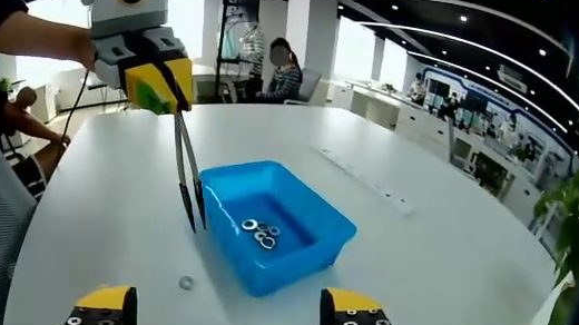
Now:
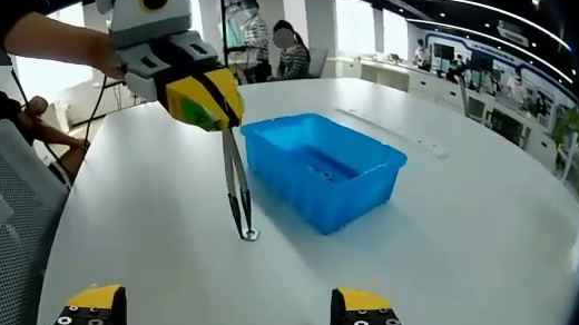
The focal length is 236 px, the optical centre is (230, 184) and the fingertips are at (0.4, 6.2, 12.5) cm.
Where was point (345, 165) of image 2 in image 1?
[298, 220]
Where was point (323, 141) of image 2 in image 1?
[281, 192]
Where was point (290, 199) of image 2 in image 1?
[228, 252]
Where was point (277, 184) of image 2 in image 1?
[220, 234]
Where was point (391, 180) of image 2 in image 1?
[333, 252]
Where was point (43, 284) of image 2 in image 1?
[9, 294]
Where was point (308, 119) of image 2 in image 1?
[269, 168]
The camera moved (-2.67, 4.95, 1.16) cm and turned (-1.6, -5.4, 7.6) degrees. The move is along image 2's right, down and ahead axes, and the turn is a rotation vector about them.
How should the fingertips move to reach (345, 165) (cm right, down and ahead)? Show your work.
In image 1: (298, 220)
Lens distortion: too large to triangulate
Depth by eye ≈ 27.4 cm
Right of the camera ≈ 14.6 cm
Down from the camera ≈ -2.5 cm
From the fingertips = (right, down, depth) - fingertips = (14.6, -2.5, 27.4) - (0.4, 6.2, 12.5) = (14.2, -8.7, 14.9) cm
Between the fingers? no
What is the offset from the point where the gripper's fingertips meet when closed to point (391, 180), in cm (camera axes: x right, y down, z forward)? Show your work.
In image 1: (333, 252)
Lens distortion: too large to triangulate
Depth by eye ≈ 19.2 cm
Right of the camera ≈ 15.7 cm
Down from the camera ≈ -0.4 cm
From the fingertips = (right, down, depth) - fingertips = (15.7, -0.4, 19.2) - (0.4, 6.2, 12.5) = (15.3, -6.6, 6.7) cm
Between the fingers? no
